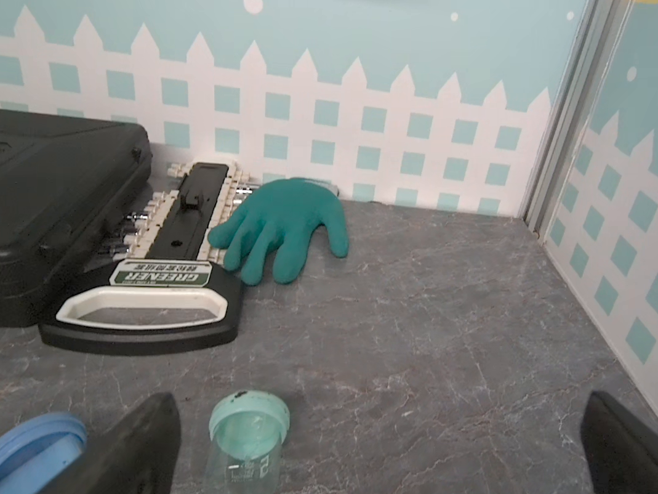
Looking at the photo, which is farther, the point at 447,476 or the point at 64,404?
the point at 64,404

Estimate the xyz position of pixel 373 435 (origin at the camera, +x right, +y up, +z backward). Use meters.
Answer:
(0.031, -0.110, -0.279)

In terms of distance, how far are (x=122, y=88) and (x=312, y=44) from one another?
233 millimetres

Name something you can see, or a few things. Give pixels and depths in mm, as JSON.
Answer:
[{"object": "teal hourglass", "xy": [242, 446], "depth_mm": 245}]

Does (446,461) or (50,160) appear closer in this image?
(446,461)

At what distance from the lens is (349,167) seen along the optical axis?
542mm

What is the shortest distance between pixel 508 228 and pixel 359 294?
233 millimetres

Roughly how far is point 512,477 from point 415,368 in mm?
90

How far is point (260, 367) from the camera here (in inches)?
12.48

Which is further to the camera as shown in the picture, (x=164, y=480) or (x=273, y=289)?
(x=273, y=289)

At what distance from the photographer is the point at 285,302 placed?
37.0 cm

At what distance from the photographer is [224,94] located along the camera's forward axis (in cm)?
50.5

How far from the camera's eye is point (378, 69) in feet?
1.56

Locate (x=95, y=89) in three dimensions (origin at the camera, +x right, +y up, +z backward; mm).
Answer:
(-273, 178, -512)

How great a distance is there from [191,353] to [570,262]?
0.44 metres

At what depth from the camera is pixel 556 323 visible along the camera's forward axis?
370 mm

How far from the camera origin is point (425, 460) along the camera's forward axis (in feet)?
0.88

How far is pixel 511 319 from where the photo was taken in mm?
371
